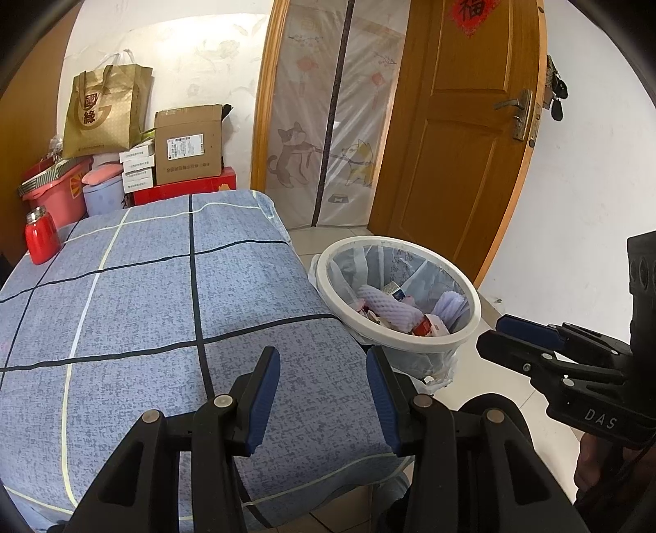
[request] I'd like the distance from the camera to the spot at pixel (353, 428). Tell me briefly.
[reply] From the lens, the spot at pixel (353, 428) is about 0.172 meters away.
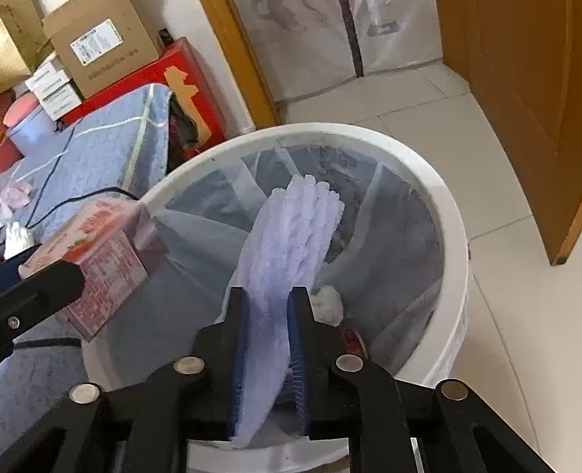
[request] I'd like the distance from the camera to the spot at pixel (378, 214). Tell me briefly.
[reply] From the lens, the spot at pixel (378, 214) is about 0.255 meters away.
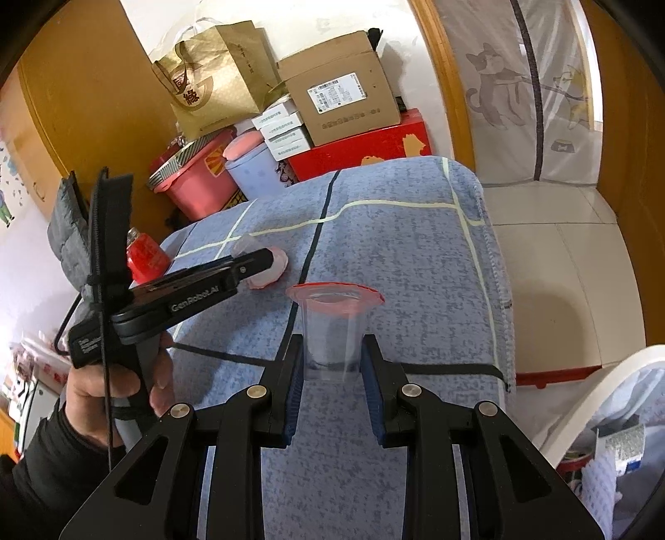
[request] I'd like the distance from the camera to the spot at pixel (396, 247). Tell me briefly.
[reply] From the lens, the spot at pixel (396, 247) is about 0.204 meters away.
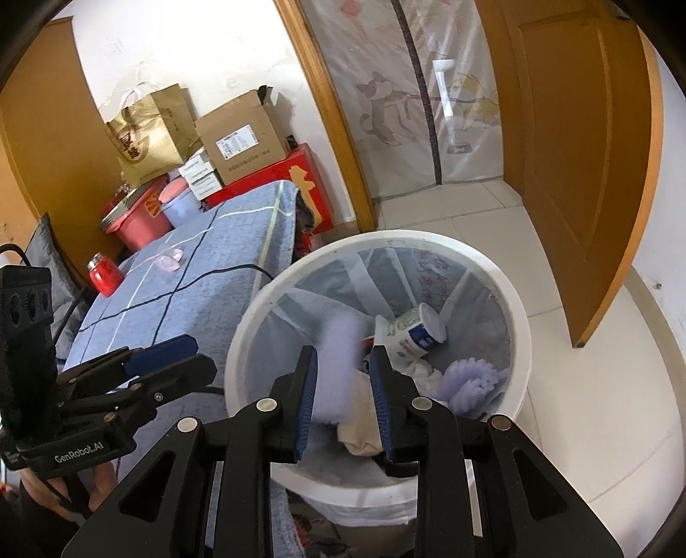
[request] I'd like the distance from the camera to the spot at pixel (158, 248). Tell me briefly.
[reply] From the lens, the spot at pixel (158, 248) is about 0.518 meters away.
